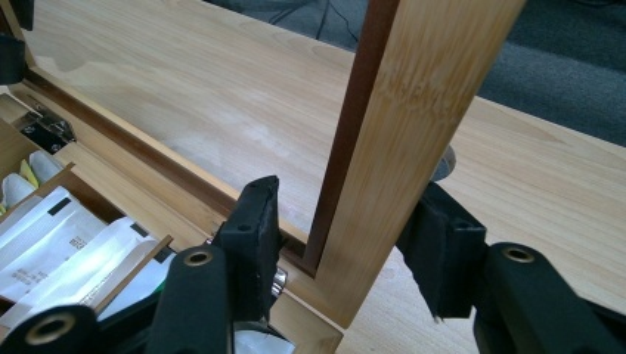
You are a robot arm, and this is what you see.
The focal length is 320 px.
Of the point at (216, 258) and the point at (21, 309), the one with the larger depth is the point at (21, 309).
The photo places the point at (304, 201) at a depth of 23 centimetres.
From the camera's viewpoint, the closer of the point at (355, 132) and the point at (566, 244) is the point at (355, 132).
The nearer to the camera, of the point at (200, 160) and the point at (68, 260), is the point at (68, 260).
